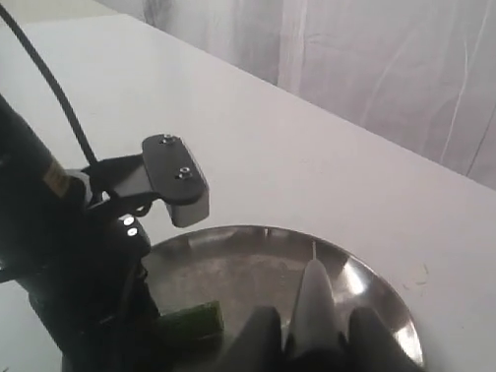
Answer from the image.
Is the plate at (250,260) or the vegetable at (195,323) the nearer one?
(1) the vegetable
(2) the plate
(1) the vegetable
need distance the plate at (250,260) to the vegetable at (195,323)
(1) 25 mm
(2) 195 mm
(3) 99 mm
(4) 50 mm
(3) 99 mm
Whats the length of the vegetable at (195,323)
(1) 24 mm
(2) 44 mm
(2) 44 mm
